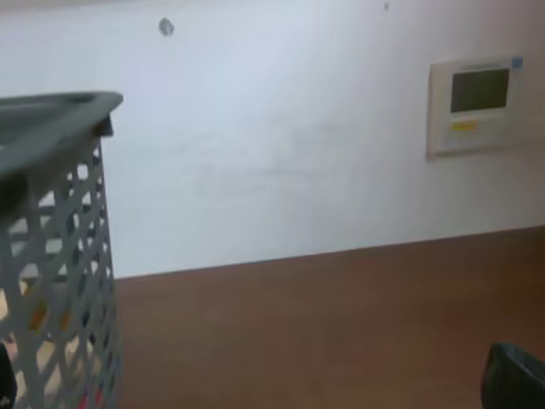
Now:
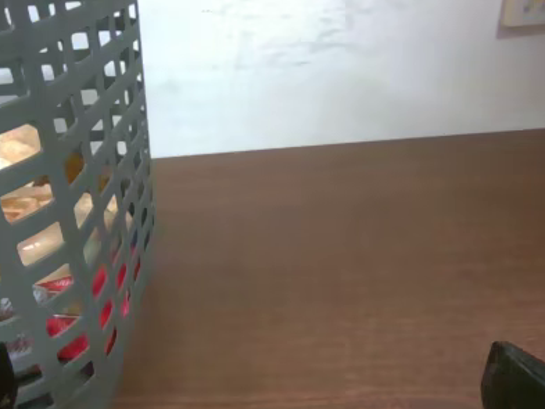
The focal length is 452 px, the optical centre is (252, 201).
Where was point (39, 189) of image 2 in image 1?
hidden
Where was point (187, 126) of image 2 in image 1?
[152, 248]
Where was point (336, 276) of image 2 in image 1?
[290, 405]
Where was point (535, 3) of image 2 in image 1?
[454, 134]
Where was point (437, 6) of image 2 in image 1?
[371, 137]
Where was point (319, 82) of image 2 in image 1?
[272, 204]
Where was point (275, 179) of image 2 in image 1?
[234, 298]
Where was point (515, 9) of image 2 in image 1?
[437, 138]
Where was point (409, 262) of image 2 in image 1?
[358, 386]
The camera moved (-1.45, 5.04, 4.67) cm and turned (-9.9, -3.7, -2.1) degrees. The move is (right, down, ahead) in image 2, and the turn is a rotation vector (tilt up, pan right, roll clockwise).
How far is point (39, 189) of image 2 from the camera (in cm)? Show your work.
Match in image 1: hidden, so can't triangulate
Depth ≈ 19.7 cm
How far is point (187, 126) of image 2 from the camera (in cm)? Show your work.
Match in image 1: (152, 248)
Lens distortion: small
Without the rotation = (152, 248) rotated by (9.9, 3.7, 2.1) degrees = (182, 166)
Shift in y = 166 - 126 = 40 px
Pixels from centre = 166 - 201 = -35 px
Depth = (focal length · move down - pixels from centre · move ahead) / shift = (452 · 5.04 - (-35) · 4.67) / 40 = (2278.08 - (-163.45)) / 40 = 2441.53 / 40 = 61.0 cm
